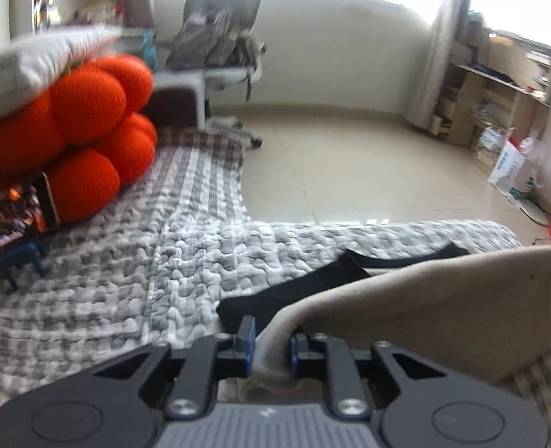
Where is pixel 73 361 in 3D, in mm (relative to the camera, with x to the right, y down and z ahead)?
(-203, 131, 211)

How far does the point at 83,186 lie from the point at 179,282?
0.759ft

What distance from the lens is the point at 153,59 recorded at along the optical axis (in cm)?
137.5

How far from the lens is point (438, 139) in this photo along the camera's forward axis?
2094 mm

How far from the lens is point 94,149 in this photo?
39.2 centimetres

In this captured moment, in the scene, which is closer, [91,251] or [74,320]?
[74,320]

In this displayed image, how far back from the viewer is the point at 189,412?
0.054m

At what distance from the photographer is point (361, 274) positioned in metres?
0.285

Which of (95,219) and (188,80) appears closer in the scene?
(95,219)

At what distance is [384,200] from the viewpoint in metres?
1.239

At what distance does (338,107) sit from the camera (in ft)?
7.084

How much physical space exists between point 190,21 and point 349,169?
1.164 m

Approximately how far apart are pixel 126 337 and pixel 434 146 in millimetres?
2298

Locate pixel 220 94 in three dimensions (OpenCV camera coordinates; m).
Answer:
(-0.394, -0.968, 1.961)

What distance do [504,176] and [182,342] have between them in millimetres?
1989

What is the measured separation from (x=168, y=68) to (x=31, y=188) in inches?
50.68

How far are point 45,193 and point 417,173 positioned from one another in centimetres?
167.7

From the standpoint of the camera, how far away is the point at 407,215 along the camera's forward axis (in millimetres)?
1158

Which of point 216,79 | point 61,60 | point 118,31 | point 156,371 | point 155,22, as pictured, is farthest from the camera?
point 155,22

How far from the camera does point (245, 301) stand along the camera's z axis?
235 millimetres

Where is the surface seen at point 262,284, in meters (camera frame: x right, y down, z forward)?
(-0.013, 0.059, 0.281)

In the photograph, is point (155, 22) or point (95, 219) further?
point (155, 22)

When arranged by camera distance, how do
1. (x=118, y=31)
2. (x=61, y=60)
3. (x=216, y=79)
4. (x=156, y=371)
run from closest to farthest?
(x=156, y=371), (x=61, y=60), (x=118, y=31), (x=216, y=79)
